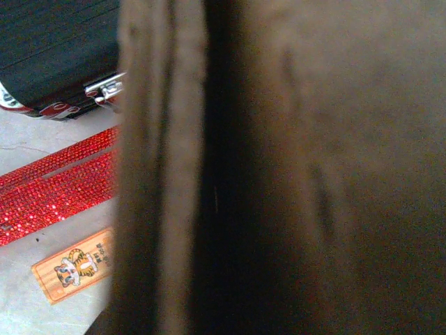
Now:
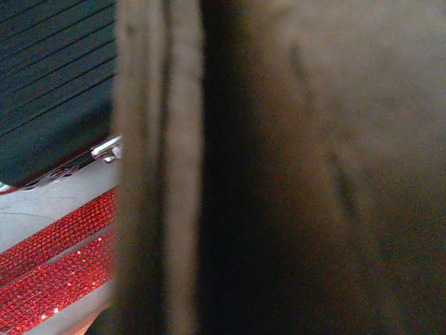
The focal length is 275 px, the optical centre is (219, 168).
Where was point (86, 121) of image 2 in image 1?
[80, 59]
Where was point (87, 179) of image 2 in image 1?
[90, 127]
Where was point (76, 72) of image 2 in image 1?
[76, 21]
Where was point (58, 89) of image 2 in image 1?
[62, 32]
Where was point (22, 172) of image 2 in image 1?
[30, 93]
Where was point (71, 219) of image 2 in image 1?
[68, 149]
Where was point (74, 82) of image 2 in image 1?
[74, 28]
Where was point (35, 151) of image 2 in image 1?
[41, 78]
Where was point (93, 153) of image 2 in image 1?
[86, 90]
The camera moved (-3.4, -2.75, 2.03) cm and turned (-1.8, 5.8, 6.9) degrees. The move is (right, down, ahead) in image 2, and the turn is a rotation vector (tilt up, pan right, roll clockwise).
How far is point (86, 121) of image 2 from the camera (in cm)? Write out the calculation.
In image 1: (80, 59)
Lens distortion: small
Without the rotation = (80, 59) rotated by (1.8, -5.8, -6.9) degrees = (27, 62)
Disparity in x = 27 - 86 = -59 px
Pixels from centre = 27 - 219 = -192 px
Depth = (focal length * move right - pixels from centre * move ahead) / disparity = (275 * (-3.4) - (-192) * 2.03) / (-59) = (-935 - (-389.76)) / (-59) = -545.24 / (-59) = 9.2 cm
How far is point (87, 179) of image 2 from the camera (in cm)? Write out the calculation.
In image 1: (90, 127)
Lens distortion: small
Without the rotation = (90, 127) rotated by (1.8, -5.8, -6.9) degrees = (49, 134)
Disparity in y = 134 - 179 = -45 px
Pixels from centre = 134 - 168 = -34 px
Depth = (focal length * move down - pixels from centre * move ahead) / disparity = (275 * (-2.75) - (-34) * 2.03) / (-45) = (-756.25 - (-69.02)) / (-45) = -687.23 / (-45) = 15.3 cm
